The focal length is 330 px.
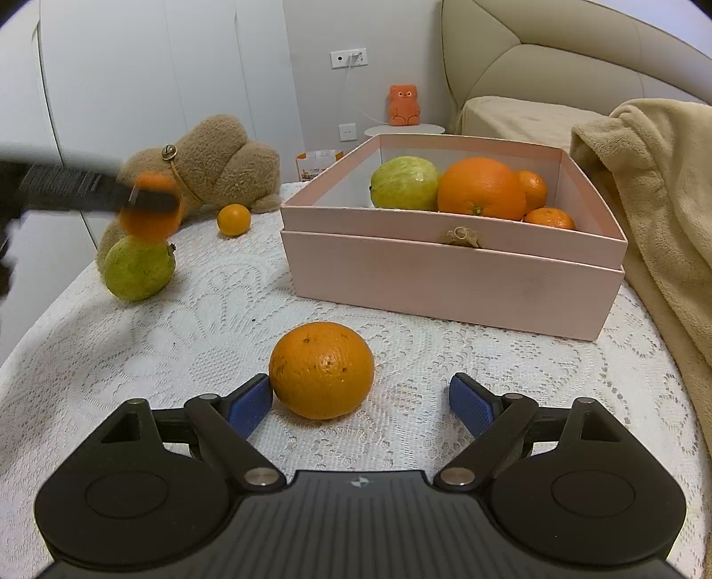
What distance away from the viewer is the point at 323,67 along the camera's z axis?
4.234 ft

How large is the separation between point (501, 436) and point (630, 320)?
0.601ft

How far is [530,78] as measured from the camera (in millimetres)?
965

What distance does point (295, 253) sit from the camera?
0.20m

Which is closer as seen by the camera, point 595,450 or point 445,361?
point 595,450

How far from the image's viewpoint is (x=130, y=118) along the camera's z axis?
21.24 inches

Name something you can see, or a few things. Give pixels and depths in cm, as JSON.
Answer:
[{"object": "table", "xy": [156, 339], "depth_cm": 20.8}, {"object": "green fruit", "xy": [139, 270], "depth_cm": 22.6}, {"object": "small orange", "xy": [234, 219], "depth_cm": 30.5}, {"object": "pink box", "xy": [454, 267], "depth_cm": 17.0}, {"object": "brown plush toy", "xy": [209, 156], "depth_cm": 30.2}, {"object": "larger orange", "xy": [321, 370], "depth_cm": 12.1}]

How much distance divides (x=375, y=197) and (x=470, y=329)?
145 millimetres

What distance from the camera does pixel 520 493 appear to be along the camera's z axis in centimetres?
4.8

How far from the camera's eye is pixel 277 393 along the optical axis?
0.13m

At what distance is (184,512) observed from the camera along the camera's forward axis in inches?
1.65

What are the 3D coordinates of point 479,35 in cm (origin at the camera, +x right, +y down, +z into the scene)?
(46.8, -104.9, 92.7)

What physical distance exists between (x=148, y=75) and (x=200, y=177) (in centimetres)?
60.0

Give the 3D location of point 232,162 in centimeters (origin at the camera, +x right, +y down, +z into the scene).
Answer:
(-13.8, -15.0, 31.5)

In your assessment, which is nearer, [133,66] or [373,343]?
[373,343]

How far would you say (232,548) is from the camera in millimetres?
37

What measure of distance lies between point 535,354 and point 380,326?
93 mm

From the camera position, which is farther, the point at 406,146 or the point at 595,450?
the point at 406,146
